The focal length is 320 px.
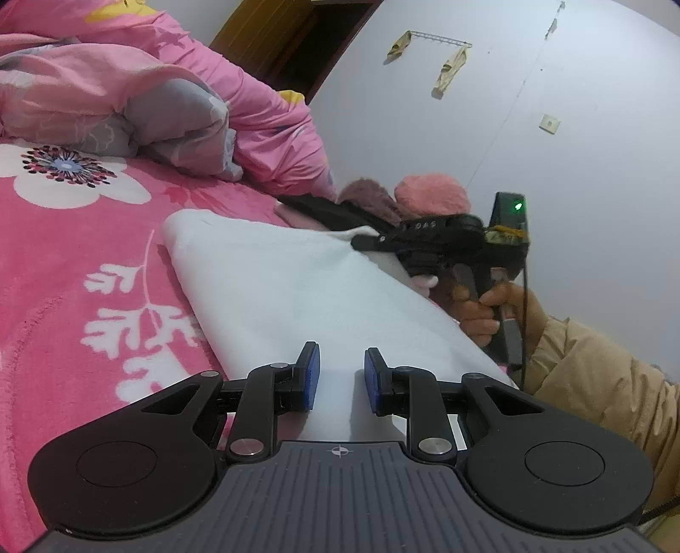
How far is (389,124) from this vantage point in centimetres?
156.0

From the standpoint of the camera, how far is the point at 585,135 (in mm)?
1008

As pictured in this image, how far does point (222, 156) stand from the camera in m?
0.478

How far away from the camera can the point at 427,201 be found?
2.448 feet

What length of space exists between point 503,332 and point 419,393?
0.765ft

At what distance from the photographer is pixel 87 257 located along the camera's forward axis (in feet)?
0.523

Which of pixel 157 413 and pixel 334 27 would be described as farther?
pixel 334 27

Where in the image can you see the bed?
(64, 272)

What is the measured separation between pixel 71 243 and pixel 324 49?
2.620m

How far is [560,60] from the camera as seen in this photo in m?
1.039

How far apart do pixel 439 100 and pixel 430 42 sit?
18.46 inches

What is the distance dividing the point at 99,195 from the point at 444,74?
5.599ft

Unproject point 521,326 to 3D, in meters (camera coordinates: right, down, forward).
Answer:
(0.177, 0.047, 0.275)

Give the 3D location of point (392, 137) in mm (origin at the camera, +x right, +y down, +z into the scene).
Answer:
(271, -745, 1544)

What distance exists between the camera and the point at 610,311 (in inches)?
37.05

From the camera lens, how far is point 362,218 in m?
0.669

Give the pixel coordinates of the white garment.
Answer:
(298, 289)

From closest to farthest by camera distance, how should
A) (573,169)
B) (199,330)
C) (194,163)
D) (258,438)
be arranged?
(258,438) < (199,330) < (194,163) < (573,169)
